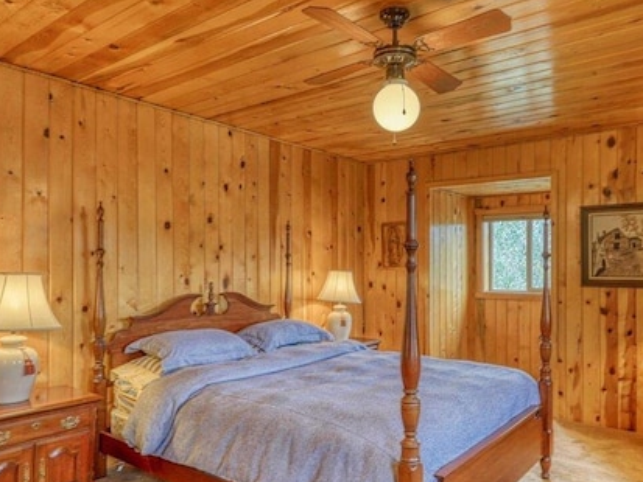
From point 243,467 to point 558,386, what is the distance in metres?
3.19

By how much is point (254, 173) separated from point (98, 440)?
7.81 feet

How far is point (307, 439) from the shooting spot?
2.14 m

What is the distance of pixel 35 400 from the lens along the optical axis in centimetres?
290

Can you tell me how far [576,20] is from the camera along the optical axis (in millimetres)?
2298

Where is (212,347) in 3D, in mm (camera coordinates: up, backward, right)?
(-708, -3393, -703)

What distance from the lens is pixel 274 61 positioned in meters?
2.97

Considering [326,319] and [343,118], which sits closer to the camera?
[343,118]

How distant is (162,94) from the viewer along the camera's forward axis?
11.9ft

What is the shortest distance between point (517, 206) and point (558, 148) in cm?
137

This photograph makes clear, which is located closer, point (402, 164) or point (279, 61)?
point (279, 61)

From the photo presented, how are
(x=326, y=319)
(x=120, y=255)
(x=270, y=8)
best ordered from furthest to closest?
(x=326, y=319), (x=120, y=255), (x=270, y=8)

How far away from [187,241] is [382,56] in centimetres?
230

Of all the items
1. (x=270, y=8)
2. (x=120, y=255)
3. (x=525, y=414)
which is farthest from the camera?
(x=120, y=255)

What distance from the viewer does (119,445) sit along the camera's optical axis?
3158 mm

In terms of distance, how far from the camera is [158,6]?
2411 millimetres

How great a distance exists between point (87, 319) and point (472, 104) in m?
2.99

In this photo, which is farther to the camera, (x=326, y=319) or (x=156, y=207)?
(x=326, y=319)

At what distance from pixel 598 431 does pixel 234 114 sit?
390 centimetres

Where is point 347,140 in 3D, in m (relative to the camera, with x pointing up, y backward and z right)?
(0.91, -4.72, 0.26)

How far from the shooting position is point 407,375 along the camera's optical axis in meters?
1.93

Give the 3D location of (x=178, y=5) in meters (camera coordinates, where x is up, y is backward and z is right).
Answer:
(1.03, -2.39, -0.62)

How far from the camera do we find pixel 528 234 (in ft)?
18.4
